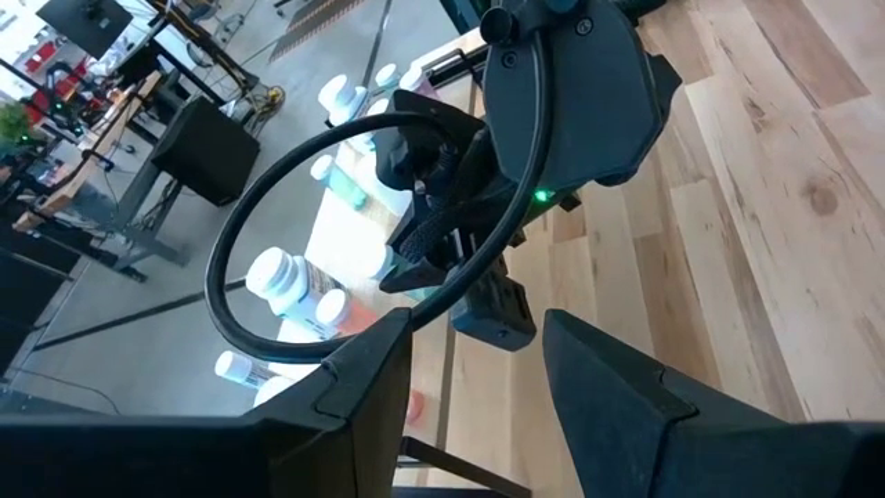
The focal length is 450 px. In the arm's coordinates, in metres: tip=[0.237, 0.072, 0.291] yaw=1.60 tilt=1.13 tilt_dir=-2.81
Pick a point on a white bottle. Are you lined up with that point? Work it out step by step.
White bottle: at (284, 278)
Where the gripper would land if it went straight down: below the picture
Gap right in the picture ~ -0.210 m
Gap up in the picture ~ 0.148 m
Picture right, in the arm's axes = (cos(yaw), sin(yaw)) = (cos(1.60), sin(1.60)) = (-0.029, 1.000)
Picture up, in the arm's axes = (-sin(yaw), cos(yaw)) = (-1.000, -0.029)
Move = gap right * picture right + gap up * picture up = -0.210 * (-0.029, 1.000) + 0.148 * (-1.000, -0.029) = (-0.142, -0.214) m
New position = tip + move = (0.237, 0.072) + (-0.142, -0.214) = (0.095, -0.142) m
Length of the move = sqrt((-0.142)**2 + (-0.214)**2) = 0.257 m
Lined up (within 0.02 m)? 0.257 >= 0.02, so no
